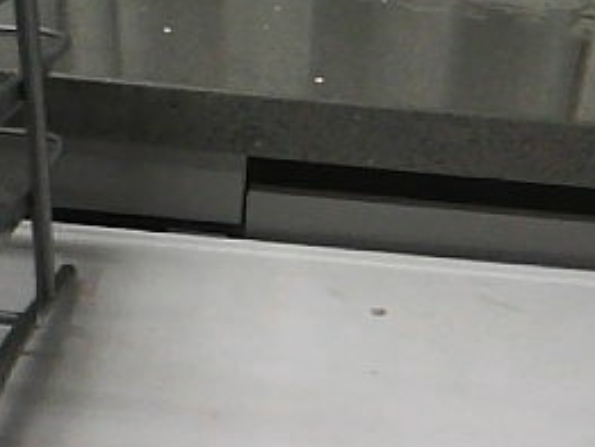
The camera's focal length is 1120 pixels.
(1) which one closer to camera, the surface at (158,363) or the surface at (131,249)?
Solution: The surface at (158,363)
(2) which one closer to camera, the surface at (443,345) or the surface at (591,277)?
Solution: The surface at (443,345)
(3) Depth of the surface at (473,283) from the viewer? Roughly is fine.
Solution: 679 mm
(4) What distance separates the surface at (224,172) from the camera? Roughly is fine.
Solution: 695 mm
